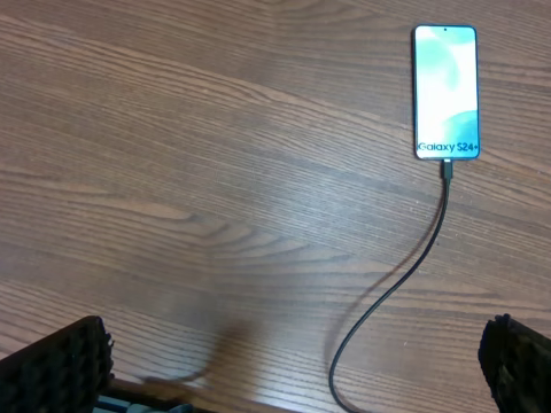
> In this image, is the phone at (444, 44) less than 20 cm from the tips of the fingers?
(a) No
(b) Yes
a
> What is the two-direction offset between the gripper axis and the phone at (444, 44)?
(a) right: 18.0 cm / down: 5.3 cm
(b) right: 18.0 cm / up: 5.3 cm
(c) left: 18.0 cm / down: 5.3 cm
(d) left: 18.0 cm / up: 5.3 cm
b
